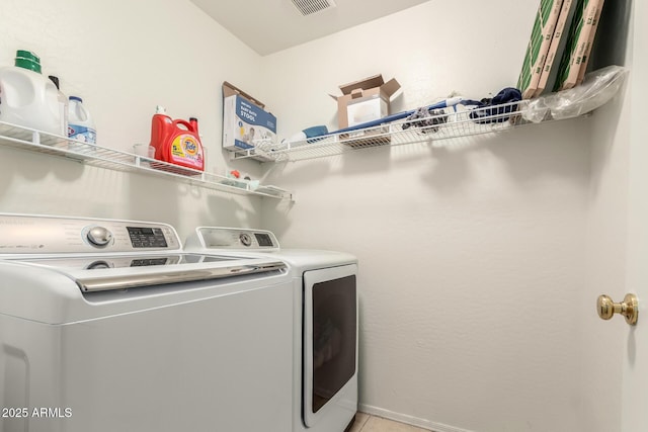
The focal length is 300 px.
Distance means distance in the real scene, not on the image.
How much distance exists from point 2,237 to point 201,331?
2.34 feet

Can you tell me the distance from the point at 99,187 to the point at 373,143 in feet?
4.84

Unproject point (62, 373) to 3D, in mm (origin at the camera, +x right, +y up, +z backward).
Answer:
(-445, -269, -507)

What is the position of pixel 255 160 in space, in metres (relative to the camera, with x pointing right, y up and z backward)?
(-0.53, 0.43, -2.29)

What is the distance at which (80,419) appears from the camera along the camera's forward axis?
0.52 metres

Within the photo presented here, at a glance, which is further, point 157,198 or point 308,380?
point 157,198

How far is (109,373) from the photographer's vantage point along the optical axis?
56cm

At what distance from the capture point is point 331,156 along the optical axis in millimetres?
2072

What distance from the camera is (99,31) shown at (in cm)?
136

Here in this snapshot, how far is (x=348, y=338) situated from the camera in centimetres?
165

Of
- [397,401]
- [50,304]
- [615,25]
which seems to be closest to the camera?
[50,304]

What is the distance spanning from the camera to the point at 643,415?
0.59 meters

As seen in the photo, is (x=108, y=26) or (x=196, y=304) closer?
(x=196, y=304)

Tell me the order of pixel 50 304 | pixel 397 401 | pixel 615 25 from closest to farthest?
pixel 50 304, pixel 615 25, pixel 397 401

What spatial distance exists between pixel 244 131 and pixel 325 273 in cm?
121

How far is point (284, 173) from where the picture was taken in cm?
226

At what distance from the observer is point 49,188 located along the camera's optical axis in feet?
3.90

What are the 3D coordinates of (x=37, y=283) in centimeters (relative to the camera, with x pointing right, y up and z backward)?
(-52, -12, -54)

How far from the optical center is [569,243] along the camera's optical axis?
144 centimetres

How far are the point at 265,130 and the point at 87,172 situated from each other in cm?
115

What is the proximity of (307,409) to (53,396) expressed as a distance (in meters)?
0.90

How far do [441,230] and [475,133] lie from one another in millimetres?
565

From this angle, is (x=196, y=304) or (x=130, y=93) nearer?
(x=196, y=304)
